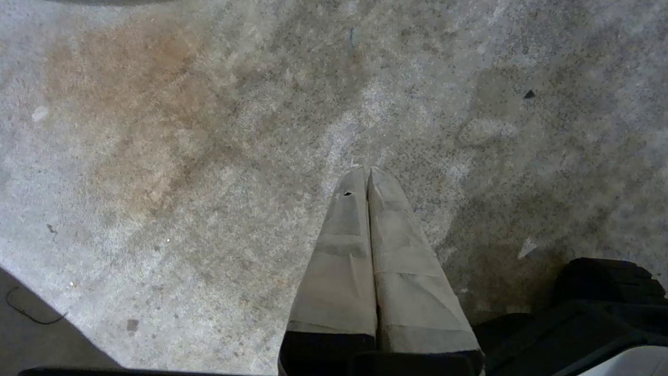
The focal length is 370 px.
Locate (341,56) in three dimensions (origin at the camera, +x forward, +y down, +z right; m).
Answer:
(0.496, -0.178, 0.009)

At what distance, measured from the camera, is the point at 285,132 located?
51.2 centimetres

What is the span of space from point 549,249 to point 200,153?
1.716ft

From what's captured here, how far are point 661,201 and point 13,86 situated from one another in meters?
0.937

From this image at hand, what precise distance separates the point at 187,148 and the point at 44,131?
217mm

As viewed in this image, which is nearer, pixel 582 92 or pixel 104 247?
pixel 582 92

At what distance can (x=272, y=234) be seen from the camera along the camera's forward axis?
0.532m

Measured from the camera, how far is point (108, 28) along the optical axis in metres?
0.502

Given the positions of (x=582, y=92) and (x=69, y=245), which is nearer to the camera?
(x=582, y=92)

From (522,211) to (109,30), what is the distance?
2.083 feet

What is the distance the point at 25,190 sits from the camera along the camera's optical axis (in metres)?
0.539

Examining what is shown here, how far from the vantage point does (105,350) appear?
57.0 centimetres

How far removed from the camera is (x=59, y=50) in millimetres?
509

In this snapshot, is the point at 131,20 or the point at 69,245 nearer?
the point at 131,20

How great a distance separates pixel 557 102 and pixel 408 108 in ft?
0.657

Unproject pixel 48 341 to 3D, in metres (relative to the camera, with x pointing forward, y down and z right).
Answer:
(0.572, 0.251, -0.466)

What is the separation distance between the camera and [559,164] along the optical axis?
50.4 cm

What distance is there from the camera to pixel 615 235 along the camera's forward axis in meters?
0.515

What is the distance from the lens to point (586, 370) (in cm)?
28.2

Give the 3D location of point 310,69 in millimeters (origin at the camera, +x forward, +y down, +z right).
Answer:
(499, -161, -32)

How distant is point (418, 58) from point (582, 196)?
0.301 meters
